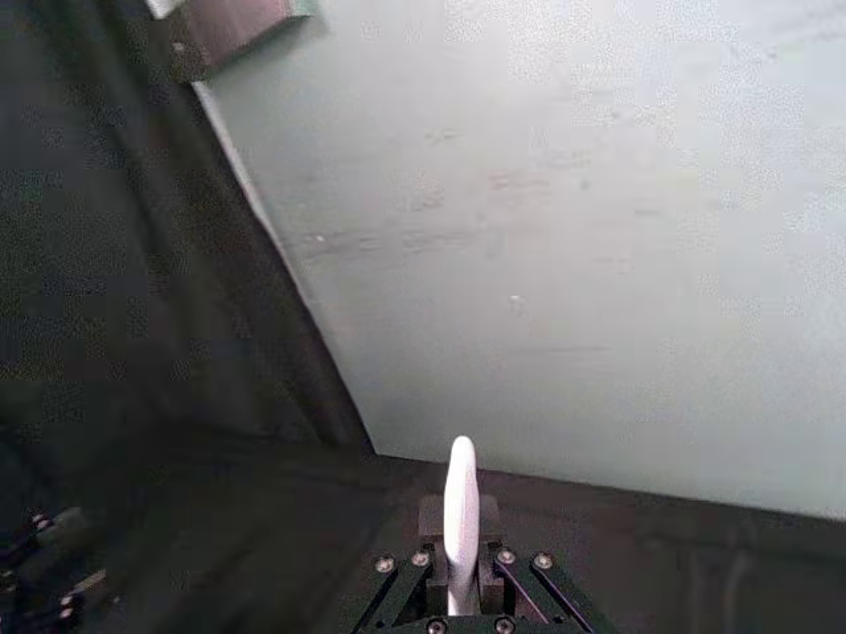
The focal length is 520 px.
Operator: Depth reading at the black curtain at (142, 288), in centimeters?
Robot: 84.8 cm.
